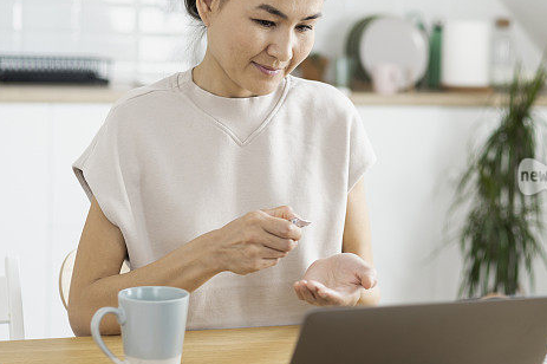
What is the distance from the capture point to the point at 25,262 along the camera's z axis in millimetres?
3225

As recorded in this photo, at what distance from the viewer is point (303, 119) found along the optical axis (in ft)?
5.68

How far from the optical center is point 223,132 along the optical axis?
1665 millimetres

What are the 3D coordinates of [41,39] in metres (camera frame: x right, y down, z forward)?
(-0.84, -0.52, 3.67)

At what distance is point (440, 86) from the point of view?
393 centimetres

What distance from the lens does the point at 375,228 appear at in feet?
11.7

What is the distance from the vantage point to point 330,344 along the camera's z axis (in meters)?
0.95

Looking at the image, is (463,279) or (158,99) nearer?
(158,99)

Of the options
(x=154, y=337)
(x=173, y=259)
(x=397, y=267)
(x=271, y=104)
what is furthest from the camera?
(x=397, y=267)

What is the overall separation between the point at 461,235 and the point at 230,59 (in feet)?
7.11

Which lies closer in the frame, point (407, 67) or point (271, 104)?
point (271, 104)

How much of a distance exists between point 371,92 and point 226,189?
2.13 meters

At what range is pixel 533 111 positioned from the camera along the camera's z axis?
3.61 metres

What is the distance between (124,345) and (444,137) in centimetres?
256

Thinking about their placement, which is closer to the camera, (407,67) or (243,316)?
(243,316)

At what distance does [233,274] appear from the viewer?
64.2 inches

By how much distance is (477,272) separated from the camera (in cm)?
353

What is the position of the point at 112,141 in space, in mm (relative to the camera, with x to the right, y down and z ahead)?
(-256, -65, 1610)

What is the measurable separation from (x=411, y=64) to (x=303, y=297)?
97.4 inches

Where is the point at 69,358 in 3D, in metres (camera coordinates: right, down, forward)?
(-0.26, 0.22, 1.29)

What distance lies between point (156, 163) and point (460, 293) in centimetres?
227

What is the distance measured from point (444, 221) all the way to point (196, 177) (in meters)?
2.15

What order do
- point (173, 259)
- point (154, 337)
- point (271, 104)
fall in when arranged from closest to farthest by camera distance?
point (154, 337), point (173, 259), point (271, 104)
